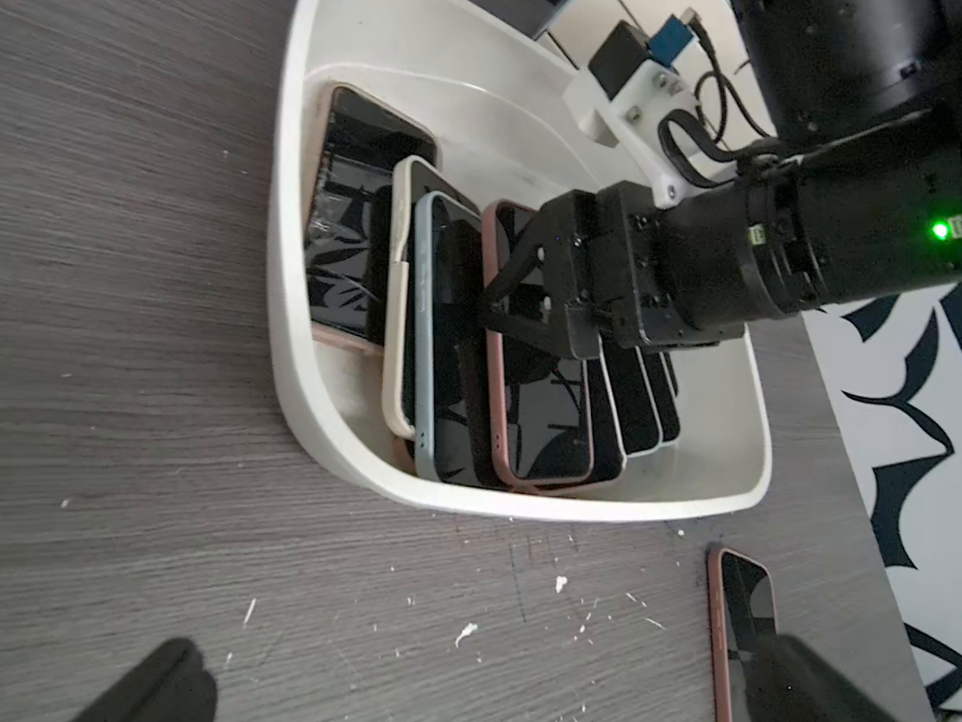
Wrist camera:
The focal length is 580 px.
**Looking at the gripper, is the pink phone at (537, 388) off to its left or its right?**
The answer is right.

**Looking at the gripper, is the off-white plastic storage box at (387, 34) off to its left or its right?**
The answer is left.

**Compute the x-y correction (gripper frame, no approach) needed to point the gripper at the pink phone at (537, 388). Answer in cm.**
The alignment correction needed for the pink phone at (537, 388) in the tool frame is 3.9 cm right and 7.8 cm down.

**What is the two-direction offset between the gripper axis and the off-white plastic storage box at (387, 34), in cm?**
Move the gripper 4.8 cm left and 8.7 cm up.

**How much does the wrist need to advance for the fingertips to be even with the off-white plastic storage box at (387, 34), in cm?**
Roughly 33.0 cm ahead of the tips.

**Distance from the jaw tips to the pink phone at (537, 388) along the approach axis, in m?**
0.217 m ahead.

